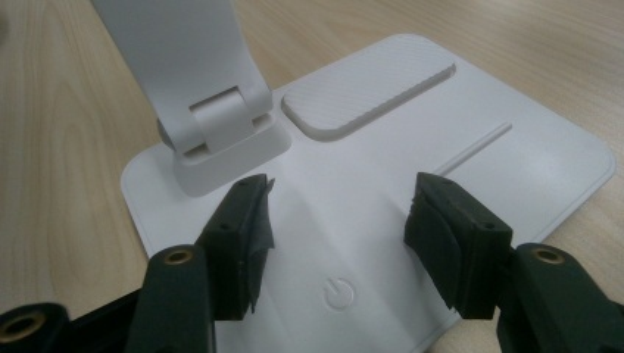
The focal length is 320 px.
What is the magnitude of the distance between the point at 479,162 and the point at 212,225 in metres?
0.103

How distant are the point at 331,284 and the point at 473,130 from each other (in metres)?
0.088

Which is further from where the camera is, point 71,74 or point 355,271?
point 71,74

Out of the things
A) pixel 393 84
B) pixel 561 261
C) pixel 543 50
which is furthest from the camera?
pixel 543 50

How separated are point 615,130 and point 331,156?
0.138 metres

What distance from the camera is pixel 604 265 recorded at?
11.1 centimetres

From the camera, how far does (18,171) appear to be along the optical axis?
15.8 centimetres

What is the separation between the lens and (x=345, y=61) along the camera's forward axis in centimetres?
16.2

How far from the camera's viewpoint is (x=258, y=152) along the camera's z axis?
0.125 metres

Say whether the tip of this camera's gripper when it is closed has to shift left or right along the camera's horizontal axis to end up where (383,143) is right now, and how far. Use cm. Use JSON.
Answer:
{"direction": "right", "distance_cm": 2.1}

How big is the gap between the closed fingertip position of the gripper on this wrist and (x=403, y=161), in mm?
34

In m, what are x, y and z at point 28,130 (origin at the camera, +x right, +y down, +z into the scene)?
(-0.158, -0.027, 0.177)

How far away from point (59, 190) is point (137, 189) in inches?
2.27

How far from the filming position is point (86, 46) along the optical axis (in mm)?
232

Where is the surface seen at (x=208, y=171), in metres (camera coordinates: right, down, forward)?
(-0.038, -0.002, 0.117)

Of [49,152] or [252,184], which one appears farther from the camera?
[49,152]

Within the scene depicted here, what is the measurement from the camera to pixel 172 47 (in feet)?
0.317

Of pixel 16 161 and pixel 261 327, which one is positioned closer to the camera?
pixel 261 327

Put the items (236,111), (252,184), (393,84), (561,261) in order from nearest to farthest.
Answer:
(561,261)
(252,184)
(236,111)
(393,84)

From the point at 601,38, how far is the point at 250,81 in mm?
225

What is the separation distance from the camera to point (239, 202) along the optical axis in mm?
81

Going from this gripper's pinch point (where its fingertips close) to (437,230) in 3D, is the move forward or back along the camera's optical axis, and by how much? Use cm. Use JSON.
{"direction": "back", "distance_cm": 3.5}

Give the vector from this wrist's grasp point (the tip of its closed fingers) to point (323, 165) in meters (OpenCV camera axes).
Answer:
(-0.004, -0.013, 0.013)

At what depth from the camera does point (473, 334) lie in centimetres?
9.7

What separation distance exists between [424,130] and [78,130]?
18.1cm

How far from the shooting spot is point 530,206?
0.111 meters

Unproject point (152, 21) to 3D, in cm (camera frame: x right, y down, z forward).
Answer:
(-4.6, -4.5, 9.2)
